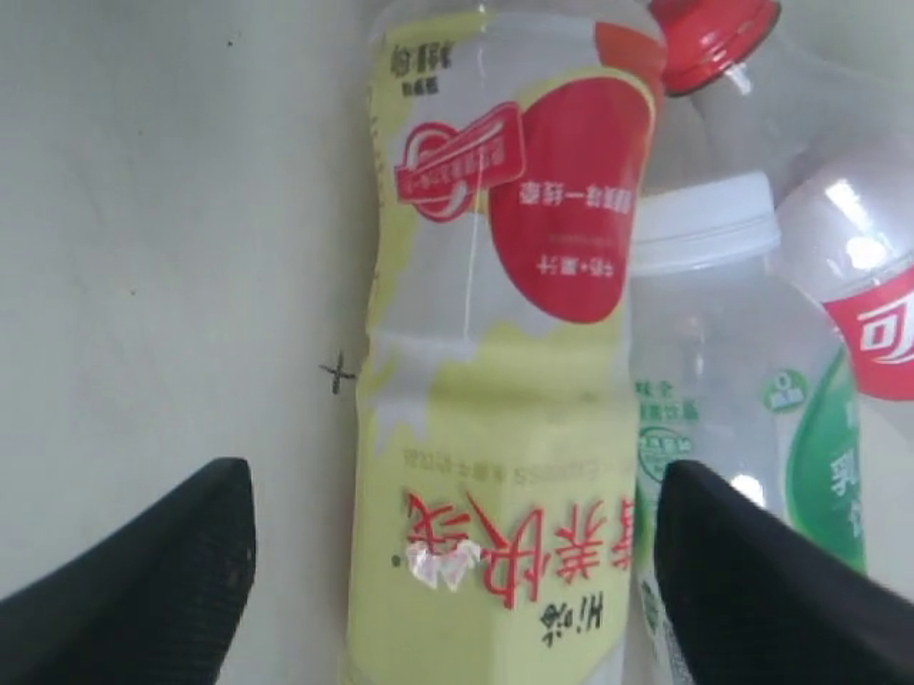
Estimate the sideways and vertical offset of the yellow-label bottle seen at (x=500, y=430) from the gripper's line of sight. Report lengths in m. Use a full sentence.
Answer: For the TCP to aim directly at the yellow-label bottle seen at (x=500, y=430), the required in-plane correction is 0.006 m to the right and 0.012 m up.
Is 0.03 m more than the distance from the fingertips to the white-green bottle seen at (x=714, y=430)? Write 1 for yes and 0 for no.
Answer: 0
How far forward is the yellow-label bottle seen at (x=500, y=430), measured from the fingertips along where the gripper points? Report lengths in m. Use a full sentence.
Answer: The gripper's remaining advance to be level with the yellow-label bottle seen at (x=500, y=430) is 0.007 m.
